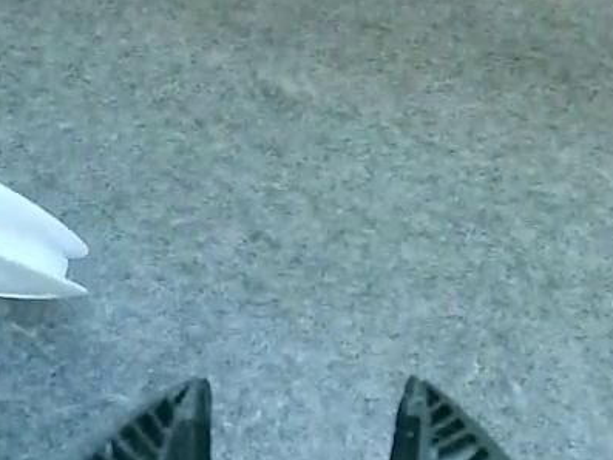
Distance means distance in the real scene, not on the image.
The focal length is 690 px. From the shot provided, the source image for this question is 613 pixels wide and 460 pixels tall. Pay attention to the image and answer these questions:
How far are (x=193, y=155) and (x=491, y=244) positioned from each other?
0.121m

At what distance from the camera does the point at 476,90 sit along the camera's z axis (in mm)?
313

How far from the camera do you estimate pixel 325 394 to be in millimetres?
221

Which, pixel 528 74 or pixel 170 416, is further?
pixel 528 74

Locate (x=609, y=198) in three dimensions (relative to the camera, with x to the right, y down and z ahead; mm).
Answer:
(116, -12, 278)

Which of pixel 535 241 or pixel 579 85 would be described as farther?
pixel 579 85

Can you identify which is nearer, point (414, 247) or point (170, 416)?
point (170, 416)

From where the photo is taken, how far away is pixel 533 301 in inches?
9.74

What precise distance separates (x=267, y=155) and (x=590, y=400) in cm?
14.7

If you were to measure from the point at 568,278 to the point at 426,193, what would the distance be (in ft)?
0.196

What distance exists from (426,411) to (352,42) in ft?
0.800

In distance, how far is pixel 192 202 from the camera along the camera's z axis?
265mm

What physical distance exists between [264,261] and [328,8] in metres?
0.152

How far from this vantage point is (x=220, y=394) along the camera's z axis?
21.9 centimetres

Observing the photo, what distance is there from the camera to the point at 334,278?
24.8 cm

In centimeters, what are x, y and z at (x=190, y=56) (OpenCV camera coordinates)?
(-5.3, -7.9, 31.8)

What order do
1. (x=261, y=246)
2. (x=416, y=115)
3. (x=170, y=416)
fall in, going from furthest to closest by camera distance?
(x=416, y=115) > (x=261, y=246) > (x=170, y=416)

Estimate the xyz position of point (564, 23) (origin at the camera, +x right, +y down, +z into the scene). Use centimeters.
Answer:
(12.1, -9.7, 34.4)

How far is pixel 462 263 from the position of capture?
25.6cm

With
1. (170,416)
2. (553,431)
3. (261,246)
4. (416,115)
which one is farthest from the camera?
(416,115)

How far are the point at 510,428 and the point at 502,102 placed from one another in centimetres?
14.9

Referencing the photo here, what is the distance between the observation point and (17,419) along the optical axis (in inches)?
8.23

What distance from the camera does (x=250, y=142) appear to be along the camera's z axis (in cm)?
28.7
